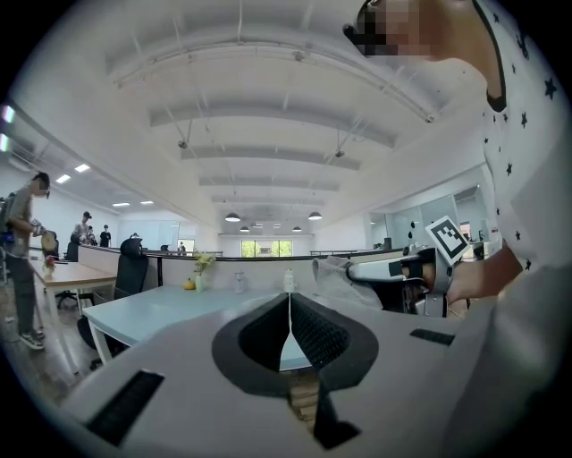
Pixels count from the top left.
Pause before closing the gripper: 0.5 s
(1) Give the 3D distance separating the surface at (x=202, y=231) and the spot at pixel (x=335, y=275).
Solution: Roughly 5.95 meters in a straight line.
(2) Depth reading at the spot at pixel (x=335, y=275)?
Solution: About 0.18 meters from the camera.
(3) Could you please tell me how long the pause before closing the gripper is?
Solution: 0.5 s
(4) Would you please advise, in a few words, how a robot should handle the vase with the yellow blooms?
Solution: Grip gently and keep upright.
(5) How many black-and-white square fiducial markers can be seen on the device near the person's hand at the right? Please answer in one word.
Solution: One
(6) Along the viewing direction, how far away is the surface at (x=268, y=202)?
Solution: Its depth is about 5.84 meters.
(7) Quick one: depth of the surface at (x=298, y=177)?
Solution: 4.79 meters.
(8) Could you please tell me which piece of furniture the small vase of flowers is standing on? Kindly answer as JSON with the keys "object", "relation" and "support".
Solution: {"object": "vase of flowers", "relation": "on", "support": "table"}
